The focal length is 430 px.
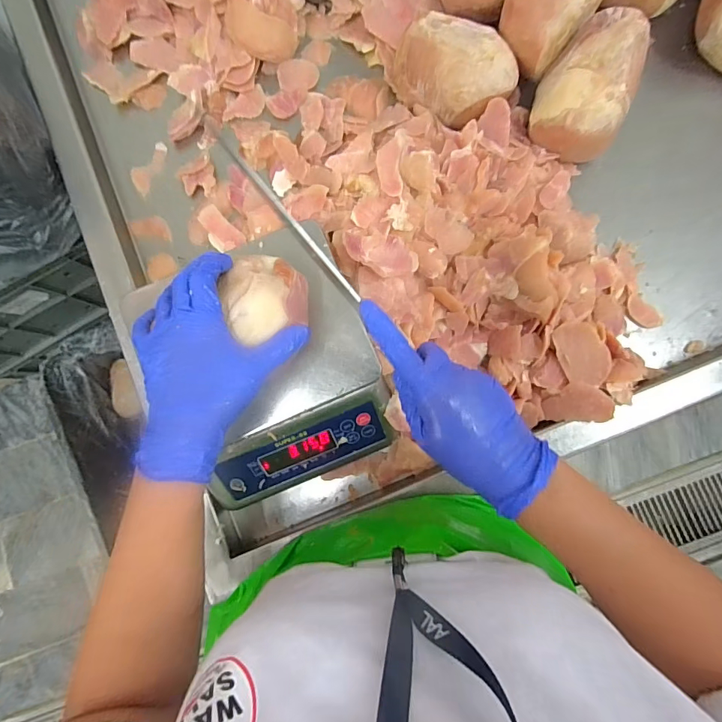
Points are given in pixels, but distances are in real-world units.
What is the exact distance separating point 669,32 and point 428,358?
630mm

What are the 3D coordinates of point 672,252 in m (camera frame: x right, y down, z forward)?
(0.396, -0.140, 0.549)

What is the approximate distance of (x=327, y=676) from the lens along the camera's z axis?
0.748ft

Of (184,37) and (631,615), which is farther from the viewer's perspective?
(184,37)

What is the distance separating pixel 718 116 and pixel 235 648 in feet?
2.682

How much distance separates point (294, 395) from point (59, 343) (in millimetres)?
703

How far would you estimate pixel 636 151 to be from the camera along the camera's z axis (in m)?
0.555

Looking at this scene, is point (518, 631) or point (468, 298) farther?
point (468, 298)

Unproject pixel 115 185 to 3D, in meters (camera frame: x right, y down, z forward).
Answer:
(-0.332, -0.239, 0.569)

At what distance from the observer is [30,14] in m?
0.535

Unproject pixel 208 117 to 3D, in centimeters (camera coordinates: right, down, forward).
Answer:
(-20.6, -32.9, 56.2)

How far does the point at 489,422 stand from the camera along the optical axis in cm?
31.8

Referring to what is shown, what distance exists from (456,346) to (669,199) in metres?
0.337

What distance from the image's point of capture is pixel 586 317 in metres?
0.509

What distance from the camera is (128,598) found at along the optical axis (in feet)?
0.990

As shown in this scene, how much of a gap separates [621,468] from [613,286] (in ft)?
3.363

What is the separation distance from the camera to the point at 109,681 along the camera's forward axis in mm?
299

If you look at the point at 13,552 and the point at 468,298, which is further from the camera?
the point at 13,552

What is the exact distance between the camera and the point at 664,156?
0.549 meters

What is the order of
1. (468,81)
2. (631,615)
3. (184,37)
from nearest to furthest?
1. (631,615)
2. (468,81)
3. (184,37)

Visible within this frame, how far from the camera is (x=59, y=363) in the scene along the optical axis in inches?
35.00

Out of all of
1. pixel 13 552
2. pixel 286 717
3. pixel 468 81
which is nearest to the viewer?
pixel 286 717

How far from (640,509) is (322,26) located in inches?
58.88
